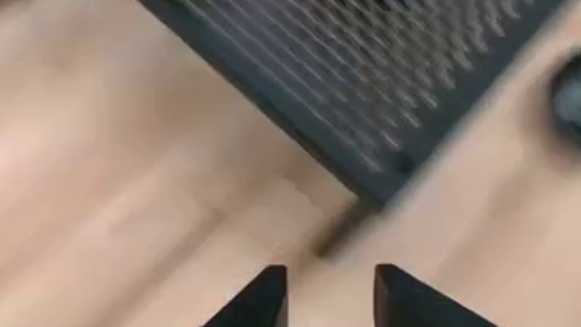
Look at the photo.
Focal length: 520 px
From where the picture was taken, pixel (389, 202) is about 23.6 cm away.
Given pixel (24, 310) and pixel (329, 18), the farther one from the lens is pixel (24, 310).
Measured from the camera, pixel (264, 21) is 26.2 cm away.
